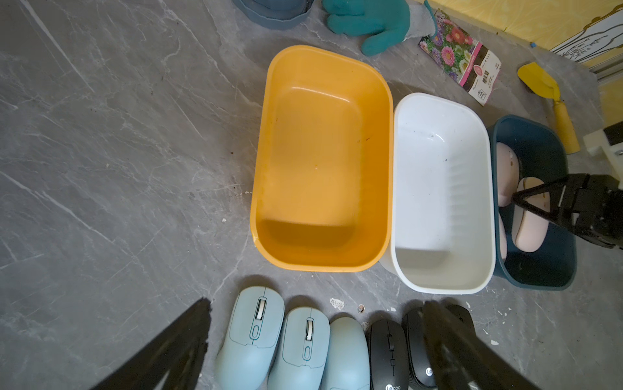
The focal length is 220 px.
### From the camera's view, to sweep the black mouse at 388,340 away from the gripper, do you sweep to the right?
Yes.

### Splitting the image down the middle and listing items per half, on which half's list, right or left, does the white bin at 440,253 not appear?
Left.

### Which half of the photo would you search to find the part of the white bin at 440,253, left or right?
Right.

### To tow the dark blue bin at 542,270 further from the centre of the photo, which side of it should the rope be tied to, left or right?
Right.

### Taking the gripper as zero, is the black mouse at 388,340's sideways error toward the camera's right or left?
Right.

